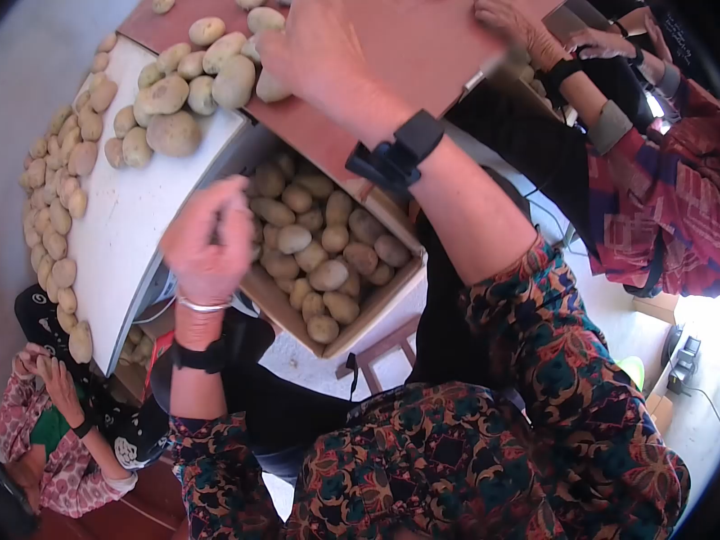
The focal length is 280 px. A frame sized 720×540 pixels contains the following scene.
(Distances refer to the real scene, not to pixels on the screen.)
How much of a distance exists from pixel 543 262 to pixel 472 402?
0.146 meters

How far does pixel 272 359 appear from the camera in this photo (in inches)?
29.95

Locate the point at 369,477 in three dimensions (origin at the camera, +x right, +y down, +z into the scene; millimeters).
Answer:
(12, 177, 188)

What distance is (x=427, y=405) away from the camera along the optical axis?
0.809 feet

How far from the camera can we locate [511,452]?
0.149m

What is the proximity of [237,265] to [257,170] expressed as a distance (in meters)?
0.361

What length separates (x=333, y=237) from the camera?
53.6cm

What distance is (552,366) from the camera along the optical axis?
15.2 centimetres

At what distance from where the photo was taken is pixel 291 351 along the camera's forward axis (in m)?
0.766

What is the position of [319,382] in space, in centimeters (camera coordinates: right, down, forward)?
(-11.6, 33.7, 77.2)

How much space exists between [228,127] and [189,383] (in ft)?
1.033

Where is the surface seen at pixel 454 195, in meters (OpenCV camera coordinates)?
(0.064, -0.050, 0.175)

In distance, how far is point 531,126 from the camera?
0.423m

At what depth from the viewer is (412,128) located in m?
0.154

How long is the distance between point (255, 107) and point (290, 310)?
393 mm

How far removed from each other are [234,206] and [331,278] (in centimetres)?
30.8

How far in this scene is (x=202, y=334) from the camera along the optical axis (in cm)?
23.3

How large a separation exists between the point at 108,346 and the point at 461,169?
2.026ft
